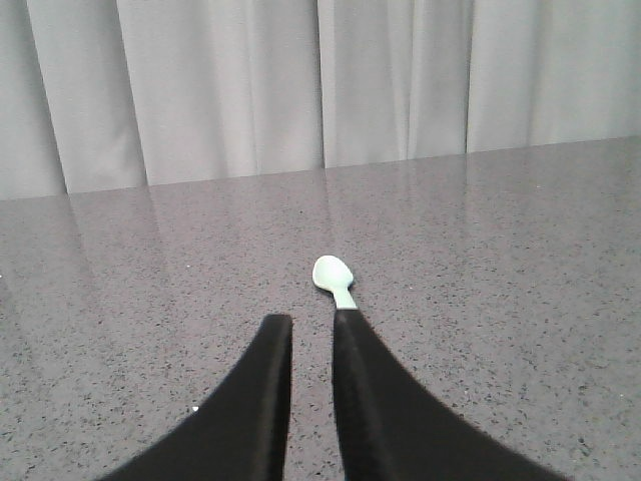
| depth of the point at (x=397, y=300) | 38.8 centimetres |
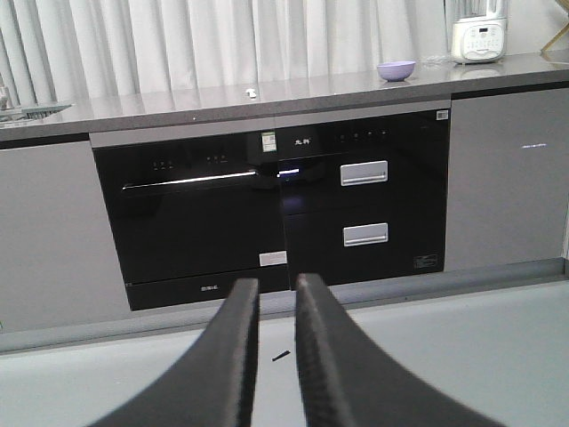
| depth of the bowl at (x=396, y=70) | 150.5 centimetres |
